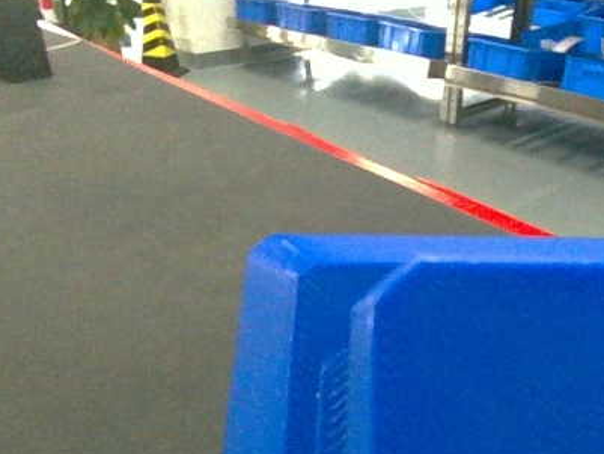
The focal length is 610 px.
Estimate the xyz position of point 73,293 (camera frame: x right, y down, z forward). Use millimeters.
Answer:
(-182, 55, 517)

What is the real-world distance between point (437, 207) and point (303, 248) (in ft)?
1.931

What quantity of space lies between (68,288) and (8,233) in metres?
0.143

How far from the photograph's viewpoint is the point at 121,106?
1.006 metres

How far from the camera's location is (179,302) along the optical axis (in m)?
0.497

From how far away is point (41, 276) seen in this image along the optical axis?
54.5 centimetres

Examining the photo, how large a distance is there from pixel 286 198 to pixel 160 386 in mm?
317

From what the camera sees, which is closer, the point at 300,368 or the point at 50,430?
the point at 300,368

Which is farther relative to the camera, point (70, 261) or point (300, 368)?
point (70, 261)

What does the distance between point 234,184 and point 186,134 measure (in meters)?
0.199

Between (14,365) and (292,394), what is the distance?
418 mm

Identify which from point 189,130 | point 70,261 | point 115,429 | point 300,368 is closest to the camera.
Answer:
point 300,368

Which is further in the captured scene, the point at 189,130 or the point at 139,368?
the point at 189,130

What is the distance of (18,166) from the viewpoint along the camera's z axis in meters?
0.788

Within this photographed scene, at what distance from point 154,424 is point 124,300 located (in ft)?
0.494

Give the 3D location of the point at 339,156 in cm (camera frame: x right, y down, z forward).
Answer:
(5.1, -9.2, 80.6)

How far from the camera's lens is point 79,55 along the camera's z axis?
130.1 cm

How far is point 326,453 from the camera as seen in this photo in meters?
0.066

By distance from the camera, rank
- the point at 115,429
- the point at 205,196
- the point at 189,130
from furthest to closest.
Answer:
the point at 189,130, the point at 205,196, the point at 115,429

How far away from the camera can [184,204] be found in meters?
0.677

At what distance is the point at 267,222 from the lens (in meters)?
0.629

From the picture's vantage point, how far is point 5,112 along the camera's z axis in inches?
38.86

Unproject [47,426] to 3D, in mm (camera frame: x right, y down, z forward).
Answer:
(-151, 120, 380)
